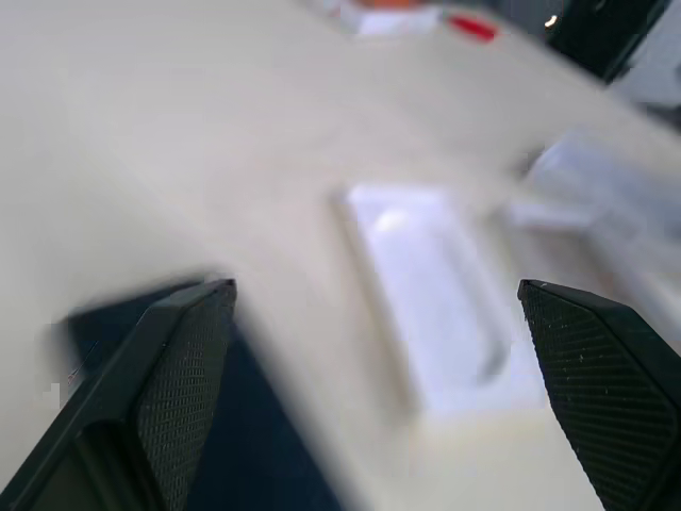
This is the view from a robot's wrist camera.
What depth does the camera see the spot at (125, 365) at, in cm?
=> 6.2 centimetres
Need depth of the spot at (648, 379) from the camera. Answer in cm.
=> 6.1 centimetres
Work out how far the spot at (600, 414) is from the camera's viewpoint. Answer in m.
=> 0.071 metres
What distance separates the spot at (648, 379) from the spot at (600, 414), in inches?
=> 0.6 inches
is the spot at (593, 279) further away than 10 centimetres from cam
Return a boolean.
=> true
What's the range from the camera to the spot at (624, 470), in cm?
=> 6.6 centimetres
